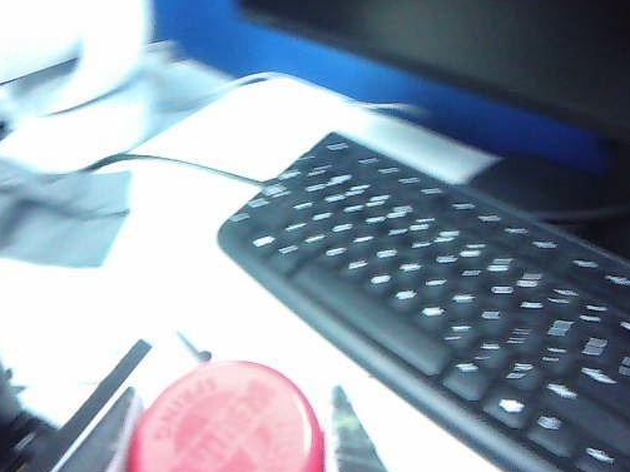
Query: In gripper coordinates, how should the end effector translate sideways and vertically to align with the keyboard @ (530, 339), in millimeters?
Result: Right 144 mm; down 167 mm.
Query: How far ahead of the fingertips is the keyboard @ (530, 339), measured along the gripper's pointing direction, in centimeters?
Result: 16.8 cm.
